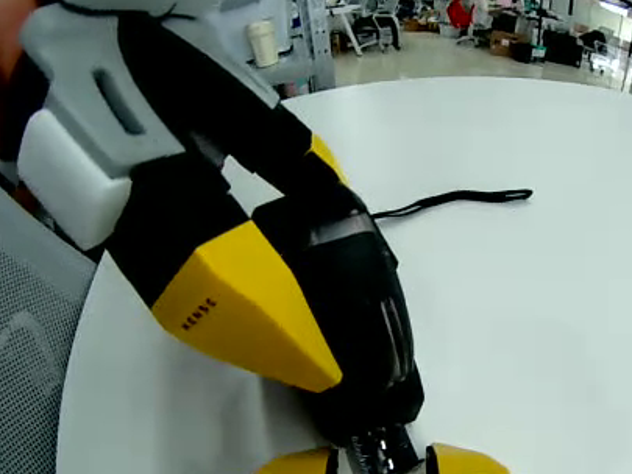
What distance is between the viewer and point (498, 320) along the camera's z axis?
148 millimetres

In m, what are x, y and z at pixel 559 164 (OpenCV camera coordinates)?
(0.222, -0.080, 0.245)

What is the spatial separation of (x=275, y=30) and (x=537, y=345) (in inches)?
43.43

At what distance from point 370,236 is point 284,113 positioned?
7.8cm

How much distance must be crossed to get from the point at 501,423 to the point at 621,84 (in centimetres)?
499.7

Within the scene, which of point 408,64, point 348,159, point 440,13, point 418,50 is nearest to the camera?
point 348,159

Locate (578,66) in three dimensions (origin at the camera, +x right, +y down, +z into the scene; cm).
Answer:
(331.2, -260.1, 301.8)

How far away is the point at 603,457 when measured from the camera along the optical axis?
0.08m

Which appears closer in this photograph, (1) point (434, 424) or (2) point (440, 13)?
(1) point (434, 424)

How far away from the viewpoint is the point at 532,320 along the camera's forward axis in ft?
0.47

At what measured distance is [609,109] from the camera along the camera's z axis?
35.9 cm

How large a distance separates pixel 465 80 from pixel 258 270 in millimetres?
521

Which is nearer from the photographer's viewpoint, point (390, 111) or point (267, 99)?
point (267, 99)

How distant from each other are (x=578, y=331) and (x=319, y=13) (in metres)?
0.92

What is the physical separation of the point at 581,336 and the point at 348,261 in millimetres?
140

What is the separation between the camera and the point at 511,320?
0.15 m

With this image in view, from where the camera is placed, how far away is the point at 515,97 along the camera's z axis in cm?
38.5

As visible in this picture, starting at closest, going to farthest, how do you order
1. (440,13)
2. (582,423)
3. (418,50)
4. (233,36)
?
(582,423) → (233,36) → (418,50) → (440,13)

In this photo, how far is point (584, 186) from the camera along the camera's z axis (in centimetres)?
21.8

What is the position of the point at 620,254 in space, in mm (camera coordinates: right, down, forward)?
(209, 3, 157)

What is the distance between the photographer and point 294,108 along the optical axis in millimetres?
438

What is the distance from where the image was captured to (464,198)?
22.5 cm

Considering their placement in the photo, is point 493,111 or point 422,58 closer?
point 493,111
